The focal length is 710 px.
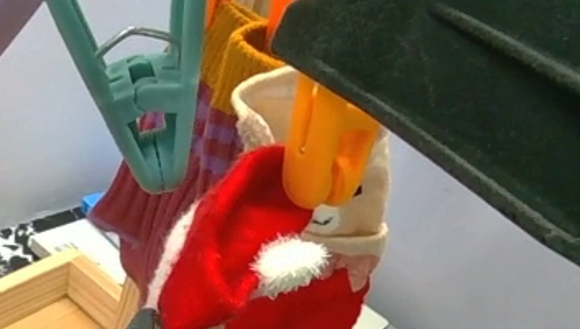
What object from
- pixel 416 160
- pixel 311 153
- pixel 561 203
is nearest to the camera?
pixel 561 203

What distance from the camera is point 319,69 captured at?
15.5cm

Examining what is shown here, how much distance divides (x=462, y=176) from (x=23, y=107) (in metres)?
0.62

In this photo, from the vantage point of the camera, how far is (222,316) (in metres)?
0.12

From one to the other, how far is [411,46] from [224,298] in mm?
62

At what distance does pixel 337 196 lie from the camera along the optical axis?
0.577 feet

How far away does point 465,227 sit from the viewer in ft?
2.33

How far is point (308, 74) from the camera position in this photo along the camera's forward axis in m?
0.16

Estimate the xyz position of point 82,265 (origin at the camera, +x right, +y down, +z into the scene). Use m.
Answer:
(-0.194, 0.094, 0.643)

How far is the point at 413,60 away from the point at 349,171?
3.7 centimetres

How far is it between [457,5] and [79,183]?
0.70 metres

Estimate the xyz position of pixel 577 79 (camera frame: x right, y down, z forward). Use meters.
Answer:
(0.047, -0.013, 0.127)

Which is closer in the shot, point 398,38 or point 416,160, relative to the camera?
point 398,38

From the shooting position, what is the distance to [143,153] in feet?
0.51

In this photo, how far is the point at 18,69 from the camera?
662mm

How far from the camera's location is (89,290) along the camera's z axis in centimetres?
63.6

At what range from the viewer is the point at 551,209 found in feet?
0.43

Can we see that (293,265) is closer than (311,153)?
Yes

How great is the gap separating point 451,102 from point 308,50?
0.03 metres

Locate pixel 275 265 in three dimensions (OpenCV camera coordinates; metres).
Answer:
(-0.003, 0.020, 0.137)

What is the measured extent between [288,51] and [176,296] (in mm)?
61

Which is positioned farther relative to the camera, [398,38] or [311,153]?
[311,153]

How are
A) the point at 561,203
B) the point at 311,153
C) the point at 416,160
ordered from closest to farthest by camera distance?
1. the point at 561,203
2. the point at 311,153
3. the point at 416,160
